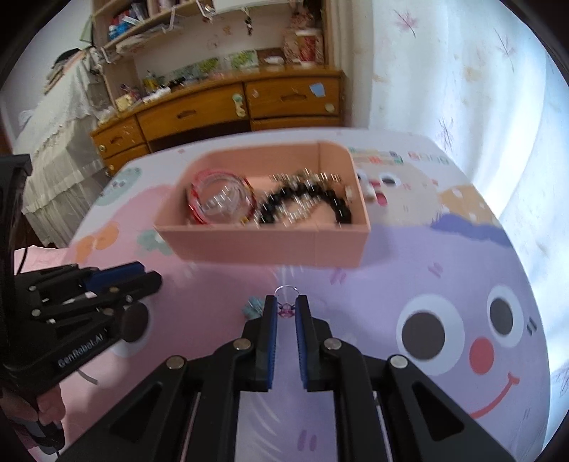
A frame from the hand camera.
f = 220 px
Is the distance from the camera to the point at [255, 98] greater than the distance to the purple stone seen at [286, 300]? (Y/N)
Y
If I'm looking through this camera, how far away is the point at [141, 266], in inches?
Its depth is about 6.4 inches.
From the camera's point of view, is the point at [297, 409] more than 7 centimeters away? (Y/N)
Y
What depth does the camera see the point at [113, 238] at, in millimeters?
Estimated at 228 millimeters.
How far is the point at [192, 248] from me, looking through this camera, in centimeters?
Roughly 17.5 centimeters from the viewpoint.
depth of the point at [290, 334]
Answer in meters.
0.146 meters or so.
